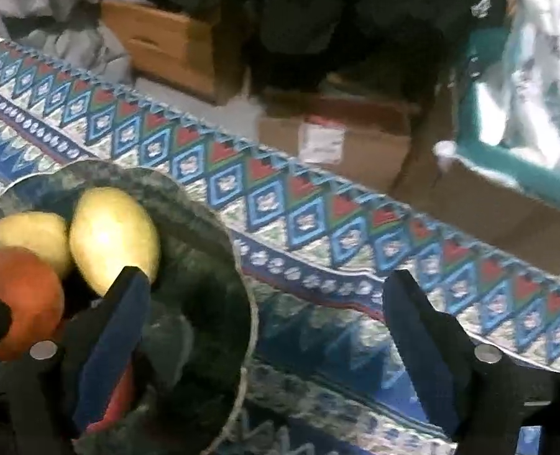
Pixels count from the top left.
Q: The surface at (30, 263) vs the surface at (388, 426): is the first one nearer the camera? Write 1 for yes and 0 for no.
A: 1
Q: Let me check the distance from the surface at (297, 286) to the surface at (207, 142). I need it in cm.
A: about 14.2cm
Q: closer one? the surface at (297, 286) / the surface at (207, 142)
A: the surface at (297, 286)
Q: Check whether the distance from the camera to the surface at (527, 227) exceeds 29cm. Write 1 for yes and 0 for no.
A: 1
